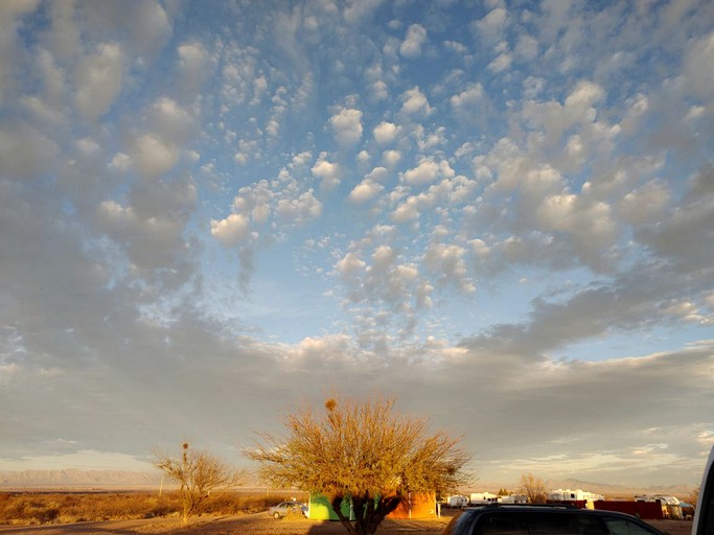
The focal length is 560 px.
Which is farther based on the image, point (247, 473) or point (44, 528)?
point (247, 473)

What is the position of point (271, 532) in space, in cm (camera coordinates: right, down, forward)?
(-538, 1662, 3497)

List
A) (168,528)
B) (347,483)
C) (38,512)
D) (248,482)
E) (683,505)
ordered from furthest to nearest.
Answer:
(683,505) → (38,512) → (248,482) → (168,528) → (347,483)

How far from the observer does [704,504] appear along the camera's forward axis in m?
3.25

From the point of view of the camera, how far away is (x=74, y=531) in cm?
3619

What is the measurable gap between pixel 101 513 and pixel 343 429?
48.3 metres

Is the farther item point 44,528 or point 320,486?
point 44,528

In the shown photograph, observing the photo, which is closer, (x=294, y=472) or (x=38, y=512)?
(x=294, y=472)

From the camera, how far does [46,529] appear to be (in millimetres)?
39094

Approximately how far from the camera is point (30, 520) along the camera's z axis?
5019cm

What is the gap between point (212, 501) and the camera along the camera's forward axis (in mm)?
70000

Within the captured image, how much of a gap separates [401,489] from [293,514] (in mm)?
35288

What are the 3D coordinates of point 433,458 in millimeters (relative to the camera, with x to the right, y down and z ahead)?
(3129, 7822, 22859)

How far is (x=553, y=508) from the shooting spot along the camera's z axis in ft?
26.3

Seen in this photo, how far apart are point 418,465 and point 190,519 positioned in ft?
124

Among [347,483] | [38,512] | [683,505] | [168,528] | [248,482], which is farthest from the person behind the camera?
[683,505]

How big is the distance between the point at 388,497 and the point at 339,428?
130 inches

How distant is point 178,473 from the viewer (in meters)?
42.7

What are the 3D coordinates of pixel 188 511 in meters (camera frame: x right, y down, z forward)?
(-12.89, 18.69, 42.69)

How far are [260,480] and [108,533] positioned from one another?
56.6ft

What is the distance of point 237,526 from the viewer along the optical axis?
42406 millimetres

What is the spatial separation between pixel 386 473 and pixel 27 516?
4812cm

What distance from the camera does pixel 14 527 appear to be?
1688 inches
